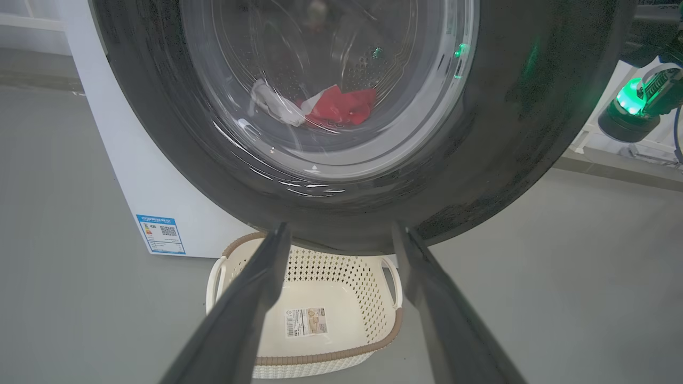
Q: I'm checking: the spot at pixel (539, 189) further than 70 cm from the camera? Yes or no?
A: Yes
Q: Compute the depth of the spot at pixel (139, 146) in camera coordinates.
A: Roughly 37.5 cm
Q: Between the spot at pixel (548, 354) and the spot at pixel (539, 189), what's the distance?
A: Roughly 86.3 cm
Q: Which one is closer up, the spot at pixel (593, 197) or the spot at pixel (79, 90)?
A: The spot at pixel (79, 90)
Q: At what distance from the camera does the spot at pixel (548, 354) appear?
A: Roughly 56.8 cm
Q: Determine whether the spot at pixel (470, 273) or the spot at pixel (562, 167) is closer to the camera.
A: The spot at pixel (470, 273)
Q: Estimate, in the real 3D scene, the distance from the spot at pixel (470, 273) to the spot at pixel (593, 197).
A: Roughly 104.9 cm
